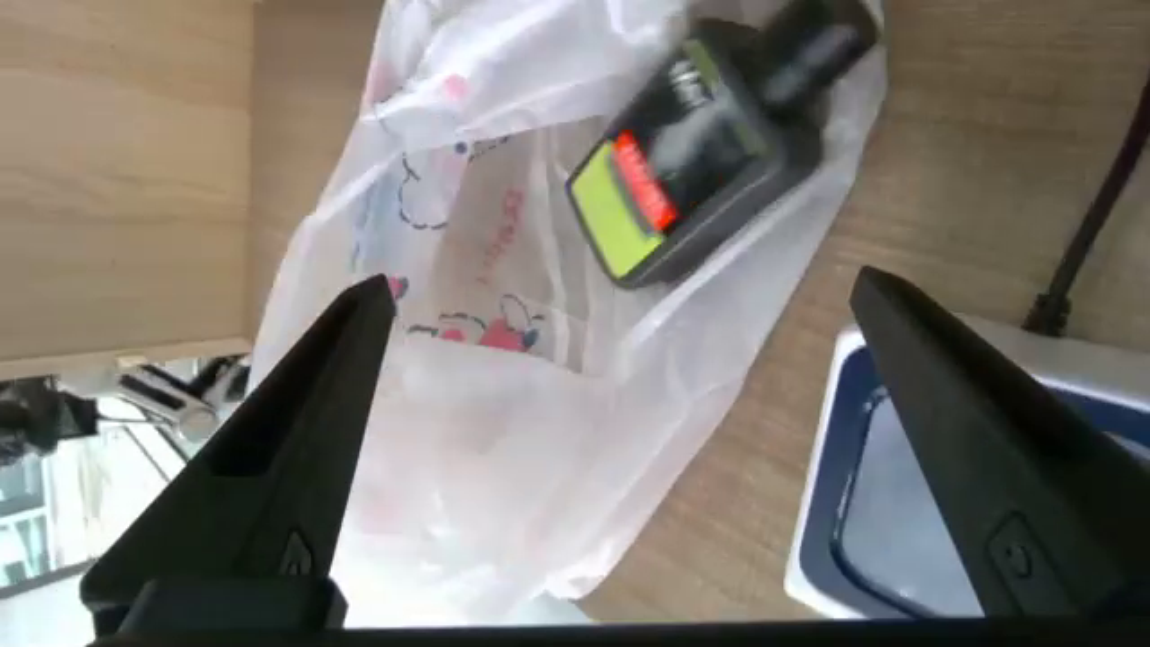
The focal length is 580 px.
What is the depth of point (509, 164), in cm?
30.8
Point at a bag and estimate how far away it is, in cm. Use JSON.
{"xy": [561, 380], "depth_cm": 26.0}
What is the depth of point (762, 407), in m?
0.245
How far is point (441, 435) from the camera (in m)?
0.265
